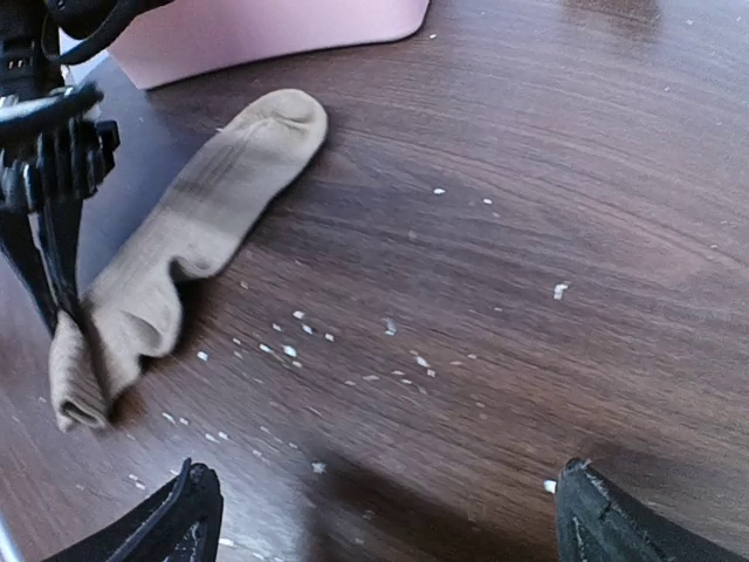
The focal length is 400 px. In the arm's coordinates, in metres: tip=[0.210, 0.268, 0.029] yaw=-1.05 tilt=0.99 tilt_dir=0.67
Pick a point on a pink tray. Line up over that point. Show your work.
Pink tray: at (189, 38)
Where the gripper would land: (403, 492)
Gap right in the image: about -0.149 m
Gap up in the image: about 0.299 m
Image right, in the arm's axes = (cos(yaw), sin(yaw)) = (cos(-1.05), sin(-1.05)) = (0.498, -0.867)
Image up, in the arm's axes = (-sin(yaw), cos(yaw)) = (0.867, 0.498)
Move = gap right * image right + gap up * image up = -0.149 * (0.498, -0.867) + 0.299 * (0.867, 0.498) = (0.185, 0.278) m
Goal = tip + move = (0.210, 0.268) + (0.185, 0.278) = (0.395, 0.546) m
Distance to move = sqrt(0.185^2 + 0.278^2) = 0.334 m
Lined up before the move (within 0.02 m)? 0.334 >= 0.02, so no
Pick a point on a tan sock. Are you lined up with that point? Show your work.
Tan sock: at (191, 234)
Where the gripper would land: (403, 492)
Gap right in the image: about -0.103 m
Gap up in the image: about 0.117 m
Image right, in the arm's axes = (cos(yaw), sin(yaw)) = (cos(-1.05), sin(-1.05)) = (0.498, -0.867)
Image up, in the arm's axes = (-sin(yaw), cos(yaw)) = (0.867, 0.498)
Move = gap right * image right + gap up * image up = -0.103 * (0.498, -0.867) + 0.117 * (0.867, 0.498) = (0.050, 0.148) m
Goal = tip + move = (0.210, 0.268) + (0.050, 0.148) = (0.260, 0.416) m
Distance to move = sqrt(0.050^2 + 0.148^2) = 0.156 m
Lined up (within 0.02 m)? 0.156 >= 0.02, so no
